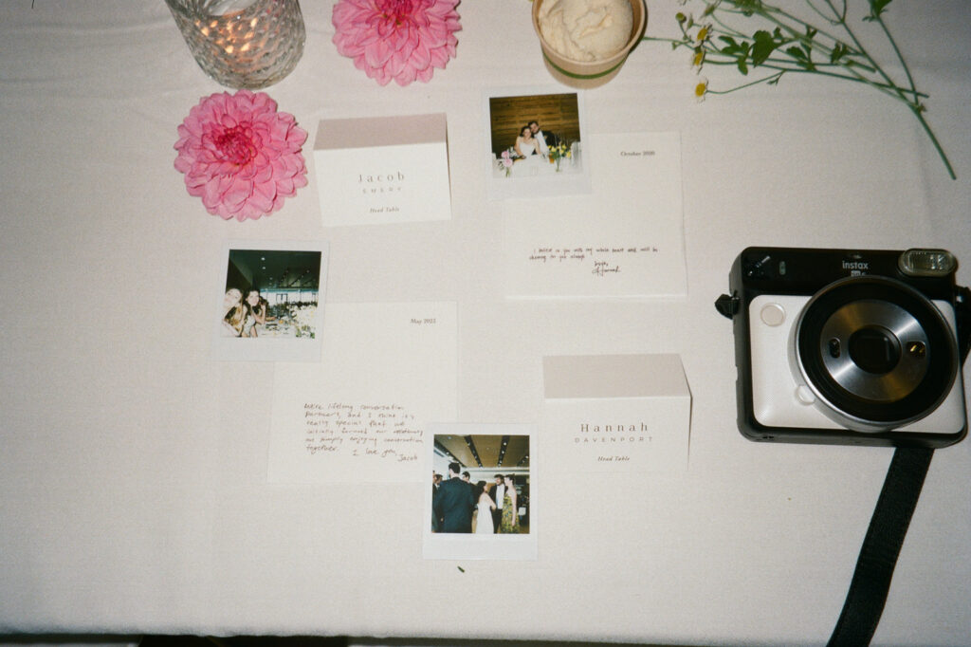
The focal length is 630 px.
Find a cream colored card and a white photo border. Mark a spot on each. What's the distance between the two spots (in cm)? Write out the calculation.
Cream colored card: at (366, 396), depth ≈ 40.3 cm
White photo border: at (480, 540), depth ≈ 38.7 cm
Difference in the image plane ≈ 11.4 cm
Depth difference = 40.3 - 38.7 = 1.6 cm
Total distance = √(difference in the image plane² + depth difference²) = √(11.4² + 1.6²) = 11.5 cm
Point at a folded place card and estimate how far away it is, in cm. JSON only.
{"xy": [615, 413], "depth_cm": 37.6}
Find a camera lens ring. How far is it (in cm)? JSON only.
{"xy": [901, 334], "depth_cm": 36.2}
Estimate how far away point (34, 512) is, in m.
0.40
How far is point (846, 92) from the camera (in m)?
0.43
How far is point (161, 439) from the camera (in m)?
0.41
